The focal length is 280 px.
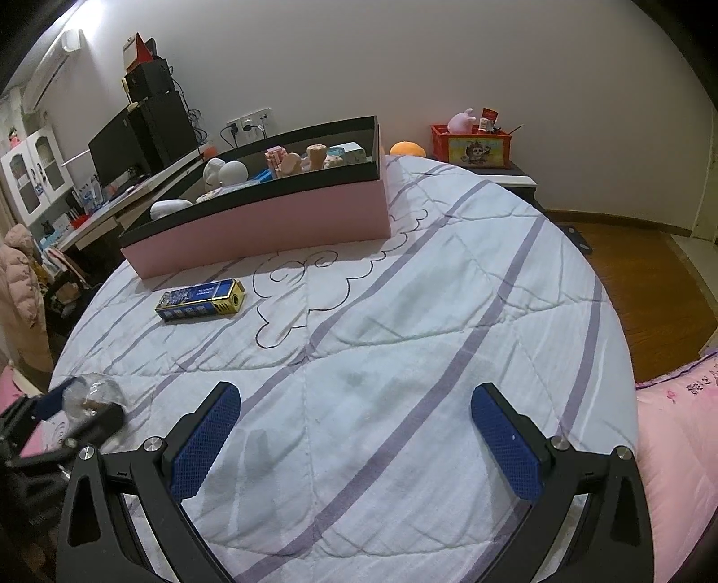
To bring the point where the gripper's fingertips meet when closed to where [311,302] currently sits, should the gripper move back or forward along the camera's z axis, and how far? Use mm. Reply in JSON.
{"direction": "forward", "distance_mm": 38}

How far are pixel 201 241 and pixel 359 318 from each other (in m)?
0.165

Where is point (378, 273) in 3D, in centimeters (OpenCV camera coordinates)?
(1.6, -2.1, 17.2)

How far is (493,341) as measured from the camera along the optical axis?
0.403ft

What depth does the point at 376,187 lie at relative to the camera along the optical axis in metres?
0.173

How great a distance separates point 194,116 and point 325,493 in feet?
5.394

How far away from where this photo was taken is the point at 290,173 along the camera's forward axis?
0.186 metres

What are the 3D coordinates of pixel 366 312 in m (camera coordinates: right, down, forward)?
(0.007, 0.003, 0.152)

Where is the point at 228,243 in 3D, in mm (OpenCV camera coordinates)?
(-106, -55, 215)

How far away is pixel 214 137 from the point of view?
3.692 feet

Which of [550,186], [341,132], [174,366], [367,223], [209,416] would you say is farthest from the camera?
[550,186]

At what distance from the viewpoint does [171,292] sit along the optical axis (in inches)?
7.57

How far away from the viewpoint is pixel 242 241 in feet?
0.697

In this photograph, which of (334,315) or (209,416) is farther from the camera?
(334,315)

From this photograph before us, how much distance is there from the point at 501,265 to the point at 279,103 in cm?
135.4

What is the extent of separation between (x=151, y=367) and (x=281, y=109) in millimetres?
1340

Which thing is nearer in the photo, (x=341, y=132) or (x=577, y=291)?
(x=577, y=291)

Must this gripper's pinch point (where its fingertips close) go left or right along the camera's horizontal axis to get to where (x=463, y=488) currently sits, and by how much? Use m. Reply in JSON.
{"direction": "right", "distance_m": 0.040}

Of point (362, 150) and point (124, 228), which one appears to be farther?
point (124, 228)

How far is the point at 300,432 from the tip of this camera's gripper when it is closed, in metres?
0.035

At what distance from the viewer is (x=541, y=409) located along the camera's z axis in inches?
3.69

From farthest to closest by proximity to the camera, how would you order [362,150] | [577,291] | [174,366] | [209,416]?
[362,150]
[174,366]
[577,291]
[209,416]

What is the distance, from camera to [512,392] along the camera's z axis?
103 mm

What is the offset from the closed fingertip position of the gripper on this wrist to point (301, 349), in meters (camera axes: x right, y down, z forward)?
(-0.029, -0.014, 0.015)

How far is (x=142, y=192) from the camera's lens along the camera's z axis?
0.792 m

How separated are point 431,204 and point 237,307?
0.576ft

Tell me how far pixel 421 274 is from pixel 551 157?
1564 millimetres
